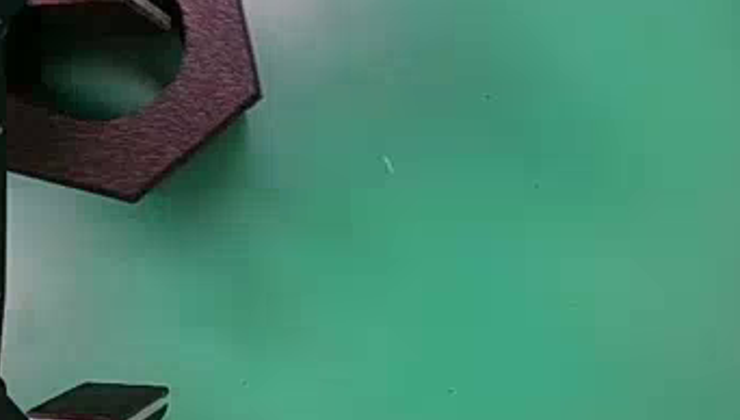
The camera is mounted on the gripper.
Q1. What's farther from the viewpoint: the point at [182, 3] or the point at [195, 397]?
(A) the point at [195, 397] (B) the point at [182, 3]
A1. (A)

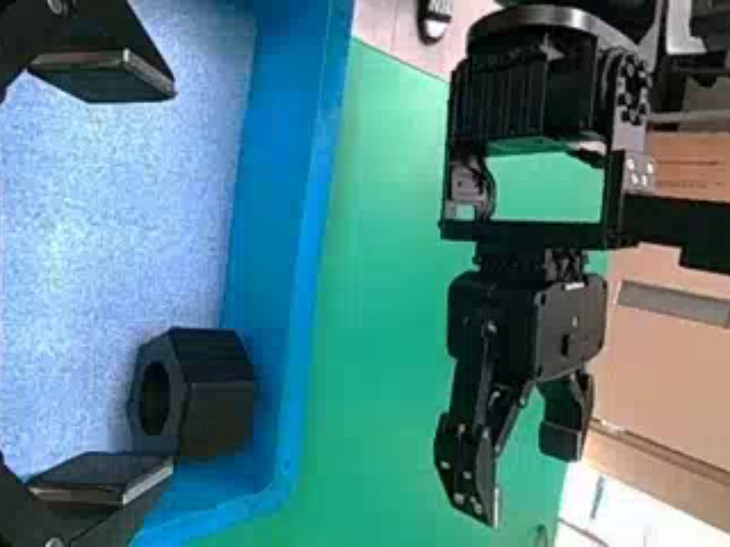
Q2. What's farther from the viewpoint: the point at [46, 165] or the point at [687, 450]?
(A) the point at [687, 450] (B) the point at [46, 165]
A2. (A)

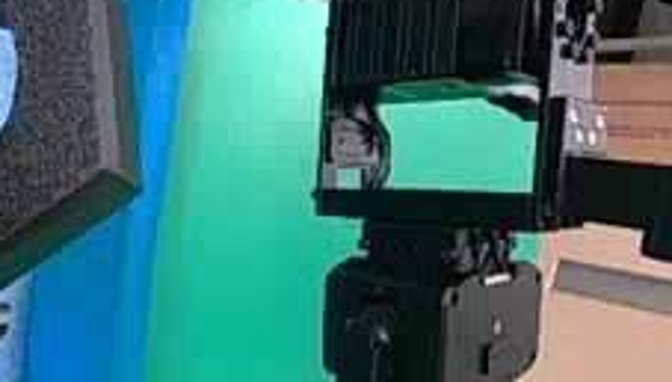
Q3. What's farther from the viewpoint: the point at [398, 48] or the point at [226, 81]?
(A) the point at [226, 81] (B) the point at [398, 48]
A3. (A)

